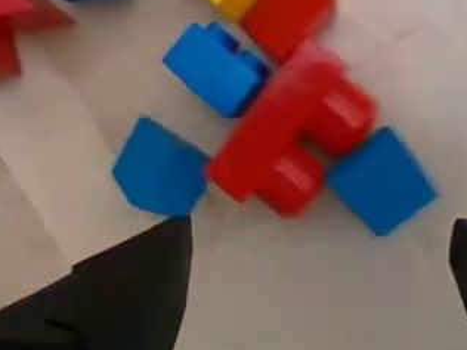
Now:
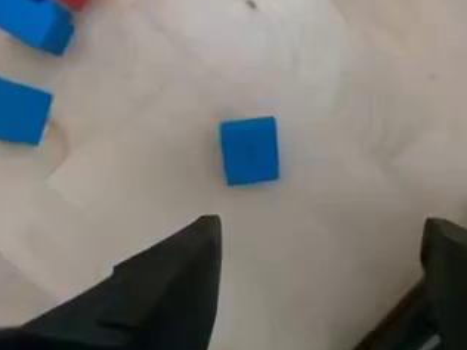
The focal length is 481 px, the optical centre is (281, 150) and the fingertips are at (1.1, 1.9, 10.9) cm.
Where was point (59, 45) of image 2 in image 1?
[245, 107]
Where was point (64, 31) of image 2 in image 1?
[255, 94]
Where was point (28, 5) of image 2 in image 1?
[224, 57]
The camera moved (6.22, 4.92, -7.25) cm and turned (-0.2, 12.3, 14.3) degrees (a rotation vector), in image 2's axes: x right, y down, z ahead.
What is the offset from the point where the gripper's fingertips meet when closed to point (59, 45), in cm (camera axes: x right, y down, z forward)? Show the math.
Match in image 1: (245, 107)
Lens distortion: small
With the camera's turn undone = (245, 107) rotated by (0.2, -12.3, -14.3) degrees = (129, 127)
Parallax in y = 127 - 45 = 82 px
Pixels from centre = 127 - 150 = -23 px
Depth = (focal length × move down - pixels from centre × move ahead) / parallax = (481 × 4.92 - (-23) × (-7.25)) / 82 = (2366.52 - 166.75) / 82 = 2199.77 / 82 = 26.8 cm
Right of the camera = (x - centre x) × depth / focal length = (59 - 281) × 26.8 / 481 = -12.4 cm
Down from the camera = (y - centre y) × depth / focal length = (45 - 150) × 26.8 / 481 = -5.9 cm
From the fingertips = (right, down, depth) - fingertips = (-12.4, -5.9, 26.8) - (1.1, 1.9, 10.9) = (-13.5, -7.8, 15.9) cm
Between the fingers? no
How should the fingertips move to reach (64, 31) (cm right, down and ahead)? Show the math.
Match in image 1: (255, 94)
Lens distortion: small
With the camera's turn undone = (255, 94) rotated by (0.2, -12.3, -14.3) degrees = (136, 112)
Parallax in y = 112 - 31 = 81 px
Pixels from centre = 112 - 150 = -38 px
Depth = (focal length × move down - pixels from centre × move ahead) / parallax = (481 × 4.92 - (-38) × (-7.25)) / 81 = (2366.52 - 275.5) / 81 = 2091.02 / 81 = 25.8 cm
Right of the camera ≈ -11.8 cm
Down from the camera ≈ -6.4 cm
From the fingertips = (right, down, depth) - fingertips = (-11.8, -6.4, 25.8) - (1.1, 1.9, 10.9) = (-12.9, -8.3, 14.9) cm
Between the fingers? no
